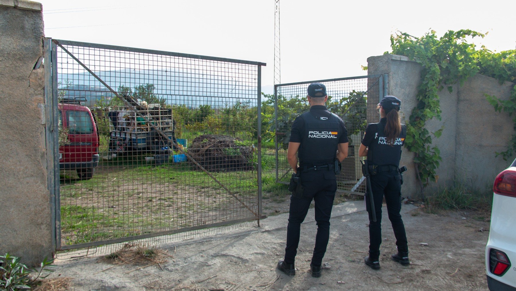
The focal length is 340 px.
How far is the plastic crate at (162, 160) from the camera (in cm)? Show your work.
Edge pixels: (154, 159), (168, 158)
Actual span ≈ 16.5 cm
Span in the image = sqrt((168 - 154)^2 + (159 - 158)^2) = 14 px
Distance = focal length * actual span / span in the image = 340 * 16.5 / 14 = 400.7 cm
